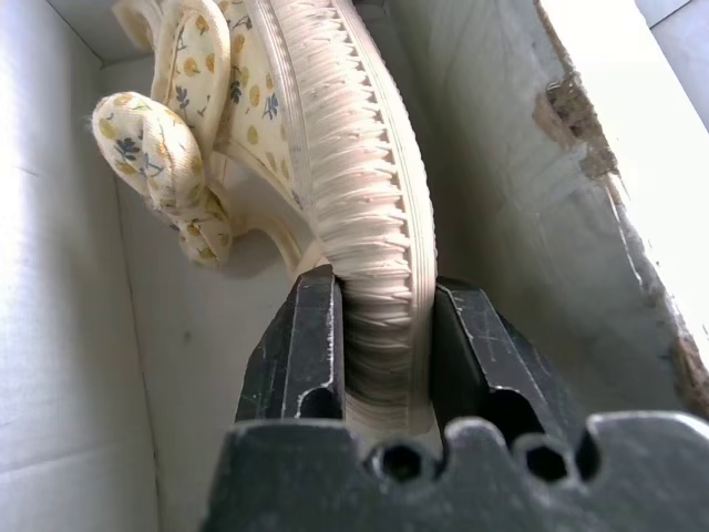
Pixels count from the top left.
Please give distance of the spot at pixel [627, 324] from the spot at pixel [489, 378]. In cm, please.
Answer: I'd say 2.8 cm.
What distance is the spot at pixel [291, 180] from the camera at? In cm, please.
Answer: Its depth is about 9.0 cm.
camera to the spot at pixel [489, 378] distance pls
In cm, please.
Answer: Somewhere near 6.1 cm.
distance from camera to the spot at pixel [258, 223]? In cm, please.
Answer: 14.9 cm, roughly.
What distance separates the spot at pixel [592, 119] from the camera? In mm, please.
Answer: 67 mm.
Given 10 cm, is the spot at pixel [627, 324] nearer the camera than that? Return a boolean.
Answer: True
